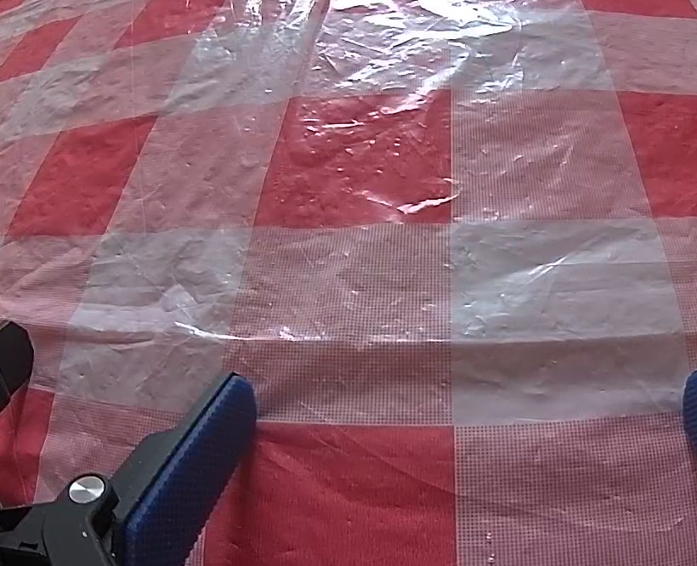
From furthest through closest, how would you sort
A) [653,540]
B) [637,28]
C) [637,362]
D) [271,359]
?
[637,28] → [271,359] → [637,362] → [653,540]

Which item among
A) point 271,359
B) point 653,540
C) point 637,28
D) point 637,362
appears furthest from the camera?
point 637,28

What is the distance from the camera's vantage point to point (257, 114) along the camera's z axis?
17.8 centimetres

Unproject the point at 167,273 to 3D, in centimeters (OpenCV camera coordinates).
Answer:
(-5.4, -0.2, 15.0)

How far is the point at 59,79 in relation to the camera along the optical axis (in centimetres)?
23.0

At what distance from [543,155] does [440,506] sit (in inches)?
4.08

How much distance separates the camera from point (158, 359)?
0.136m

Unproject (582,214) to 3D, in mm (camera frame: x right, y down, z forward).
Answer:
(64, -18, 132)

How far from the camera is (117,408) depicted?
13.1cm

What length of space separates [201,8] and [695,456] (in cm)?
27.4

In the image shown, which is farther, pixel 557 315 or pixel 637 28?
pixel 637 28

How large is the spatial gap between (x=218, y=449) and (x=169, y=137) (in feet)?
0.408

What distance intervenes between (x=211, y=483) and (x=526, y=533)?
65 millimetres

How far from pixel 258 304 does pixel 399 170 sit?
2.24 inches

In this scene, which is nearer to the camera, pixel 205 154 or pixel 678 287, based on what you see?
pixel 678 287

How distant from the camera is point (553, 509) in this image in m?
0.098

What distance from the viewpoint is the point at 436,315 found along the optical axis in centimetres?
12.6

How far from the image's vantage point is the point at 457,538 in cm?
10.0

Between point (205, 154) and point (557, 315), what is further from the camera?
point (205, 154)

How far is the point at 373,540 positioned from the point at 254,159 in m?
0.119

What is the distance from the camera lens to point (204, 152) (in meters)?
0.174

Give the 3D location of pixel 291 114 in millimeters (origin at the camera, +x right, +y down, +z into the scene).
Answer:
(-21, -57, 174)

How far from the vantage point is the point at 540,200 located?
5.40 inches
